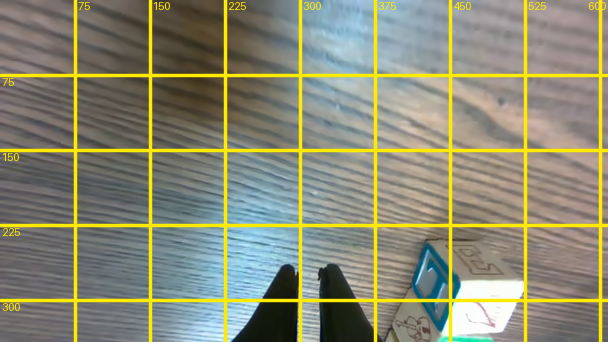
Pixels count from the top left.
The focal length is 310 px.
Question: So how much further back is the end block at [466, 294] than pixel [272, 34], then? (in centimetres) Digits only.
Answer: 2.1

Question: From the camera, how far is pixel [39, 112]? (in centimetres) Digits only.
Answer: 10.4

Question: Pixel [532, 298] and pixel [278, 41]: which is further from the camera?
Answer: pixel [532, 298]

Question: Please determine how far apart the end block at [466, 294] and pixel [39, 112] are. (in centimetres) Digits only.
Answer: 17.3

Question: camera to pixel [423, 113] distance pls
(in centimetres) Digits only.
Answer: 12.3

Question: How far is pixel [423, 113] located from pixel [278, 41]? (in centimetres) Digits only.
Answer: 6.3

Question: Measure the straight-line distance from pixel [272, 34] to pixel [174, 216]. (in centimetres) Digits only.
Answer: 8.0

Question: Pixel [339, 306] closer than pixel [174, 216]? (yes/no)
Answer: yes

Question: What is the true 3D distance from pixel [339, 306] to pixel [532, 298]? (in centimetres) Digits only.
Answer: 17.3

